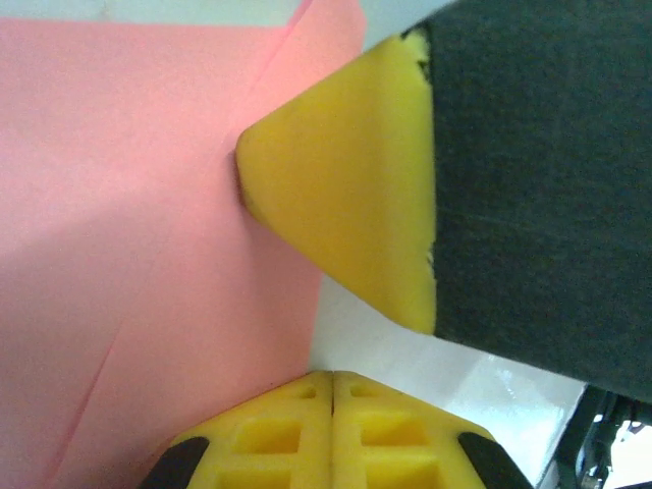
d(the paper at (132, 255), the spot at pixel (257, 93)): 4 centimetres
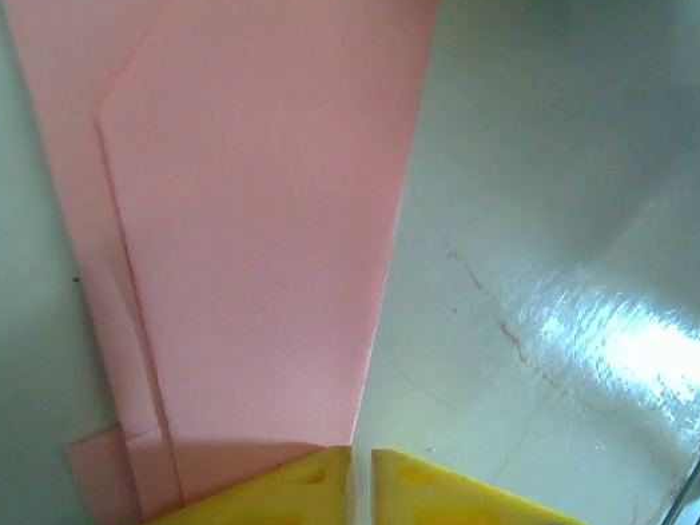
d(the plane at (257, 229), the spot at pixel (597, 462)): 13 centimetres
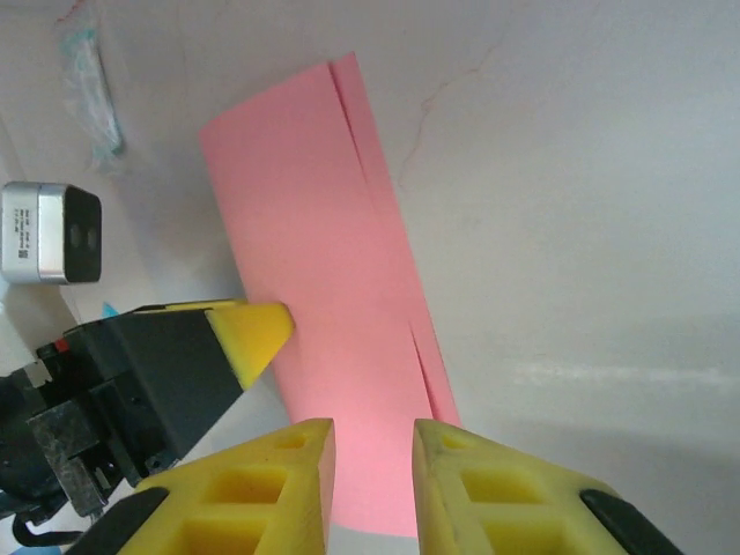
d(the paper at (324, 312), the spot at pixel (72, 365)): 11 centimetres
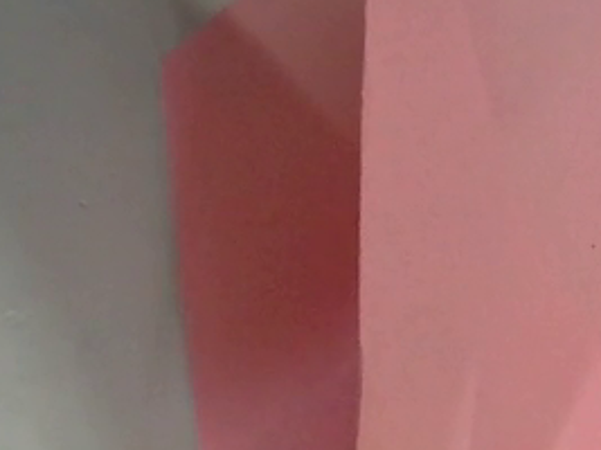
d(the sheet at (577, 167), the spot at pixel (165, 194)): 6 centimetres
